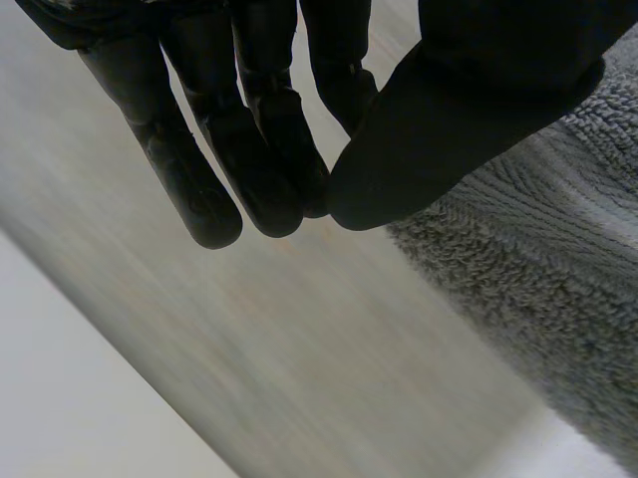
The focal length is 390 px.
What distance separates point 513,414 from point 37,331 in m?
0.663

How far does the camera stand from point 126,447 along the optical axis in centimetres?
52.2

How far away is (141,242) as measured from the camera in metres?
0.535

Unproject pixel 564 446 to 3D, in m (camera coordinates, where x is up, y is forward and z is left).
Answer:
(-0.249, 0.472, -0.298)

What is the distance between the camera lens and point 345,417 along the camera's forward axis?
1.772ft

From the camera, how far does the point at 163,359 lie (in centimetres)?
53.4

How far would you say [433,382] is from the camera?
0.542 metres

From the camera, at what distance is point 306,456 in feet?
1.769

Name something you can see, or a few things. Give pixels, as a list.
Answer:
- towel (538, 299)

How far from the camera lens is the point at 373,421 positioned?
54.1cm

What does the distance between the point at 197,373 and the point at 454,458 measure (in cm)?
37.5

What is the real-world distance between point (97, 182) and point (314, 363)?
1.289ft

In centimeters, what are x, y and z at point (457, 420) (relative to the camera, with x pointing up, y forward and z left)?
(-25.0, 54.3, -19.1)

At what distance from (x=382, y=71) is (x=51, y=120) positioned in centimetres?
47.2

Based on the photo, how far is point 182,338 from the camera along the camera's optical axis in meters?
0.534
